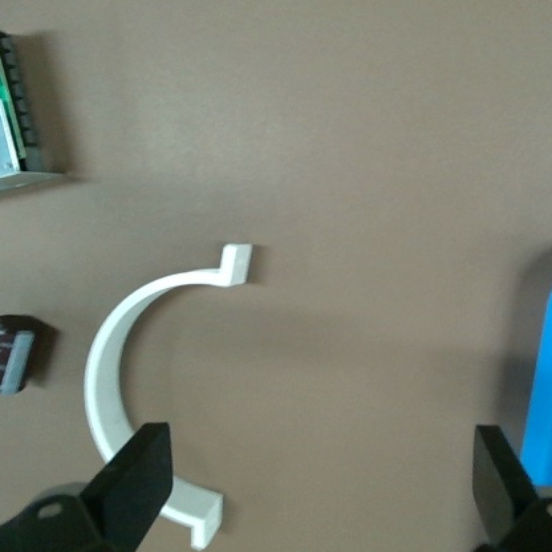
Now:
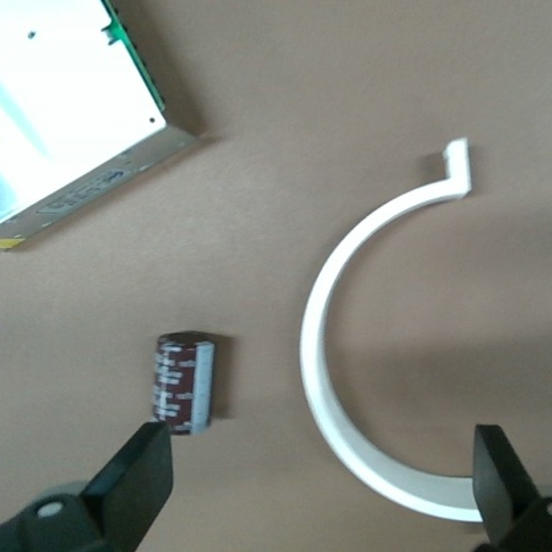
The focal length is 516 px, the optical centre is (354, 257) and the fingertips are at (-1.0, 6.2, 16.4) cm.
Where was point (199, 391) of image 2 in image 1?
[12, 366]
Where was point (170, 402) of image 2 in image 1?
out of view
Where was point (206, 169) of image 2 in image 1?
[67, 199]
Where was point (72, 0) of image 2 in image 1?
out of view
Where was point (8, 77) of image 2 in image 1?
out of view
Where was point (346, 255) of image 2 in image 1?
[131, 304]
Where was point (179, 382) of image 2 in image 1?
out of view
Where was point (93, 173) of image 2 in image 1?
out of view
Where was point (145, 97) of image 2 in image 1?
[8, 147]
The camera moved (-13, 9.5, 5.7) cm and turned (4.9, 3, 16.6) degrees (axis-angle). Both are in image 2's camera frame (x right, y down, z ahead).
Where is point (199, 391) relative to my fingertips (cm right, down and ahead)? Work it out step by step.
Same point in image 1: (12, 366)
Lens distortion: small
Corrected for the turn = (12, 366) rotated by (-4.9, -3, -16.6) degrees = (16, 522)
Shift in x = 16 - 199 = -183 px
Pixels from centre = 16 - 354 = -338 px
Depth = (focal length * move right - pixels from centre * move ahead) / shift = (516 * (-13) - (-338) * 5.7) / (-183) = (-6708 - (-1926.6)) / (-183) = -4781.4 / (-183) = 26.1 cm
Right of the camera = (x - centre x) * depth / focal length = (199 - 354) * 26.1 / 516 = -7.8 cm
Down from the camera = (y - centre y) * depth / focal length = (391 - 257) * 26.1 / 516 = 6.8 cm
From the fingertips = (right, down, depth) - fingertips = (-7.8, 6.8, 26.1) - (-1.0, 6.2, 16.4) = (-6.8, 0.6, 9.7) cm
Between the fingers? no
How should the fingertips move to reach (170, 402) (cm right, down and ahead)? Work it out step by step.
Same point in image 1: out of view, so can't triangulate
Depth by eye ≈ 25.2 cm
Right of the camera = (x - centre x) * depth / focal length = (170 - 354) * 25.2 / 516 = -9.0 cm
Down from the camera = (y - centre y) * depth / focal length = (402 - 257) * 25.2 / 516 = 7.1 cm
From the fingertips = (right, down, depth) - fingertips = (-9.0, 7.1, 25.2) - (-1.0, 6.2, 16.4) = (-8.0, 0.9, 8.8) cm
Between the fingers? no
